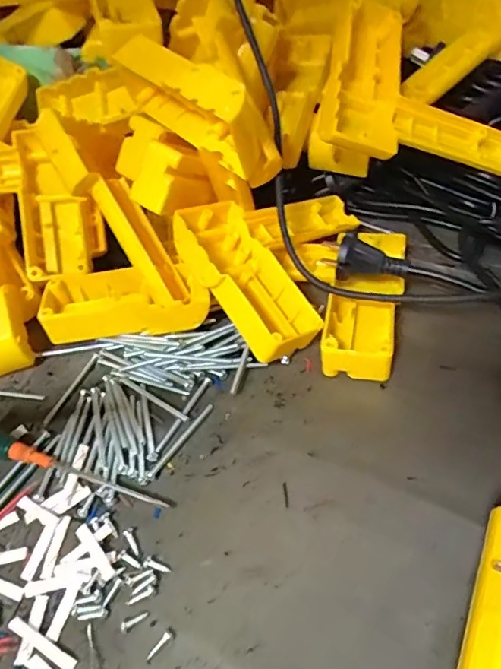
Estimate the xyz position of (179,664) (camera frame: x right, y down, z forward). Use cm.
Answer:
(-3.2, 14.8, 23.0)

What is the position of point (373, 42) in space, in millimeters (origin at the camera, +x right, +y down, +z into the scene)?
(90, -213, 376)

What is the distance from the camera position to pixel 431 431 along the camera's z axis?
29.8 cm

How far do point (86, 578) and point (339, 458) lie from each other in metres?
0.14

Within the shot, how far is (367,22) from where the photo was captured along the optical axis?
14.50 inches

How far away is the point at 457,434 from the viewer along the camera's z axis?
297 millimetres

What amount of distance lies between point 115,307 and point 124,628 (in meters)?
0.21

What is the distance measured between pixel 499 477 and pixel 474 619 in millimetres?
101

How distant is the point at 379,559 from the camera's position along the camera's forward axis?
0.25m

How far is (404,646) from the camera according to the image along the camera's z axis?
227mm

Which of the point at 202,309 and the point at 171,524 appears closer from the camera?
the point at 171,524

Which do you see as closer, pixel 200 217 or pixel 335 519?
pixel 335 519

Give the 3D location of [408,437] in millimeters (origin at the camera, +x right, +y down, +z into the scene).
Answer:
(91, 59, 295)

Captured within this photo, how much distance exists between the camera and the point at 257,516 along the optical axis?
10.66 inches

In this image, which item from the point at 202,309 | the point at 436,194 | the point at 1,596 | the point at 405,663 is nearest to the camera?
the point at 405,663

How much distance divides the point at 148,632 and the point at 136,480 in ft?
0.25

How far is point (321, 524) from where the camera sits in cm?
26.5

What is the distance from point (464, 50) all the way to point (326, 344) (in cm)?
26.1

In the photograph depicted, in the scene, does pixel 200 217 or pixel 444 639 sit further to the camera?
pixel 200 217

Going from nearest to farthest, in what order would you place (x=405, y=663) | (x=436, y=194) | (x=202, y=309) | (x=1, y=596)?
1. (x=405, y=663)
2. (x=1, y=596)
3. (x=202, y=309)
4. (x=436, y=194)

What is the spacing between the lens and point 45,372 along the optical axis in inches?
13.66

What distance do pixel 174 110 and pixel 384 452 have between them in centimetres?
25.6

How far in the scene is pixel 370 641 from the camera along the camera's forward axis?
0.754 feet
